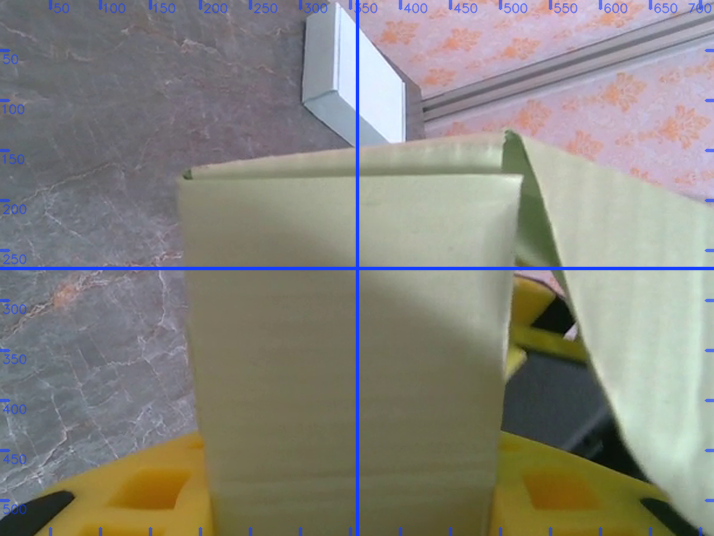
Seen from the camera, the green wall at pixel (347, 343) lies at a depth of 5.8 centimeters.
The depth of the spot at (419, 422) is 6.1 centimeters.
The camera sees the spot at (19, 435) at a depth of 22.0 centimeters.
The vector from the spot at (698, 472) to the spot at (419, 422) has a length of 3.2 centimeters.
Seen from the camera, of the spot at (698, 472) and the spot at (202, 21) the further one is the spot at (202, 21).
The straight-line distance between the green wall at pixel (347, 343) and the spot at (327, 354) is 0.3 centimeters.
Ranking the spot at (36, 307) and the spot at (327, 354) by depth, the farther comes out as the spot at (36, 307).
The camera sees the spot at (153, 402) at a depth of 28.4 centimeters.
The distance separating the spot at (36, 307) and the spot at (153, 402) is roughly 9.0 centimeters.
